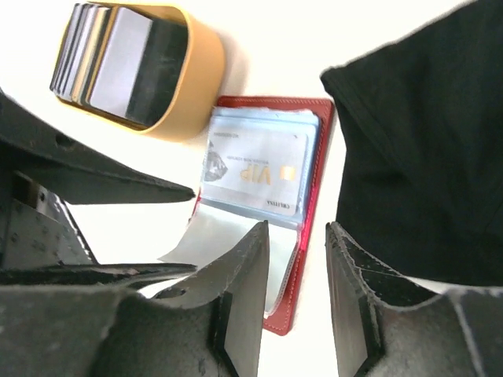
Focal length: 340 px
**What's the lateral misalignment of the red card holder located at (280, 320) relative to the jaws?**
Left by 1.2 centimeters.

**What's the lateral misalignment of the black cloth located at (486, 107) relative to the jaws?**
Right by 8.5 centimeters.

**If the hand keeps moving straight where it points, how far until the fingertips are level with the black cloth?**
4.3 centimeters.

